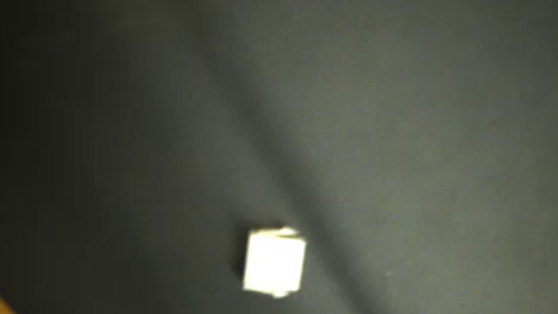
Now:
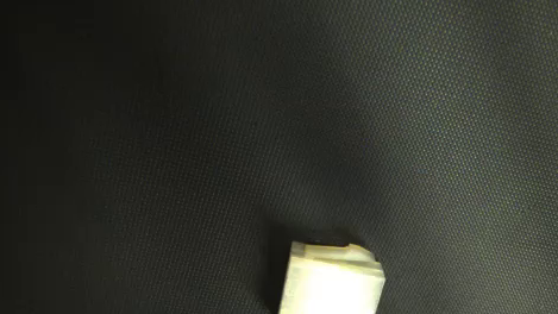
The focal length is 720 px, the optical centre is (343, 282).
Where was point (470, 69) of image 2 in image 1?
[380, 61]
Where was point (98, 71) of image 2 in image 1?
[140, 64]
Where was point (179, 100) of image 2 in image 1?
[192, 82]
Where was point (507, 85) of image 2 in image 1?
[405, 71]
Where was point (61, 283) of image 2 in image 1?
[110, 212]
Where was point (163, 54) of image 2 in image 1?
[183, 52]
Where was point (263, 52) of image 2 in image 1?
[247, 51]
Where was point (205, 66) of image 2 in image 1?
[209, 59]
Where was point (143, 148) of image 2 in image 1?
[168, 115]
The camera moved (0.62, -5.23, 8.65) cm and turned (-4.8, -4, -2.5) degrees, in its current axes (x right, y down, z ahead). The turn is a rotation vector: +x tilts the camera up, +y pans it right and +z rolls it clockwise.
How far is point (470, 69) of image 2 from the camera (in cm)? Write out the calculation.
In image 1: (380, 61)
Lens distortion: small
With the camera's turn undone = (380, 61) rotated by (4.8, 4, 2.5) degrees = (444, -6)
Shift in y = -6 − 69 = -75 px
Pixels from centre = -6 − 282 = -288 px
Depth = (focal length × move down − pixels from centre × move ahead) / shift = (720 × (-5.23) − (-288) × 8.65) / (-75) = (-3765.6 − (-2491.2)) / (-75) = -1274.4 / (-75) = 17.0 cm
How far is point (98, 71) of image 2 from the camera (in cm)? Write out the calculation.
In image 1: (140, 64)
Lens distortion: small
With the camera's turn undone = (140, 64) rotated by (4.8, 4, 2.5) degrees = (199, -7)
Shift in x = 199 − 98 = 101 px
Pixels from centre = 199 − 343 = -144 px
Depth = (focal length × move right − pixels from centre × move ahead) / shift = (720 × 0.62 − (-144) × 8.65) / 101 = (446.4 − (-1245.6)) / 101 = 1692 / 101 = 16.8 cm
